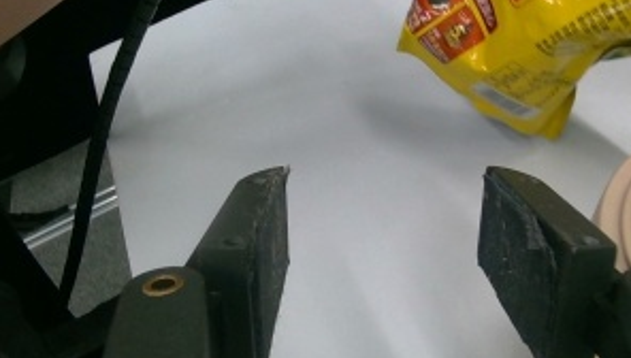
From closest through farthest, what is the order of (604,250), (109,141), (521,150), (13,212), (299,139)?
(604,250), (521,150), (299,139), (109,141), (13,212)

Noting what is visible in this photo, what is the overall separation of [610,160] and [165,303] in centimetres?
22.5

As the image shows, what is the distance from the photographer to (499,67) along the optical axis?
193 millimetres

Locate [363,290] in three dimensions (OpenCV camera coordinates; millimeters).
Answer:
(22, 51, 209)

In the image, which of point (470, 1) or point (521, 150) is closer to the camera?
point (470, 1)

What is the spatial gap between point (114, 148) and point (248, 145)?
0.327ft

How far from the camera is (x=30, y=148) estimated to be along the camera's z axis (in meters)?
1.210

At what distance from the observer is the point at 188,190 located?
0.279m

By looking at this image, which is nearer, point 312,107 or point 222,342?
point 222,342

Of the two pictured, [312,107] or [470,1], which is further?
[312,107]

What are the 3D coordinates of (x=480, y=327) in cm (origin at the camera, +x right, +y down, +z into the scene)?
(6.8, 6.1, 18.4)

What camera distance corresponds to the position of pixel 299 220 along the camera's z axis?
244mm

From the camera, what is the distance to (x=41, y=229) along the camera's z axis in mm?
1208

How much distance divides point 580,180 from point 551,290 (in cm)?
17.0

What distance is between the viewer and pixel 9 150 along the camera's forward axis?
1.202m

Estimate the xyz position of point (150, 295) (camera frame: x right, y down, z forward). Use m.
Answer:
(-0.024, 0.017, 0.068)

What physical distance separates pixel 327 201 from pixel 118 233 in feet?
3.416

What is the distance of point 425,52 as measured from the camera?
0.212m

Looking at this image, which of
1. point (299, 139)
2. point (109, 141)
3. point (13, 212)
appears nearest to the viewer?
point (299, 139)

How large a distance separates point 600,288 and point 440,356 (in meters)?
0.126

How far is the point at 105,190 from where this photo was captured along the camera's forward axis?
126.8cm

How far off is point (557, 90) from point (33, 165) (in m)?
1.342

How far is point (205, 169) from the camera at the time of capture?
0.287 metres
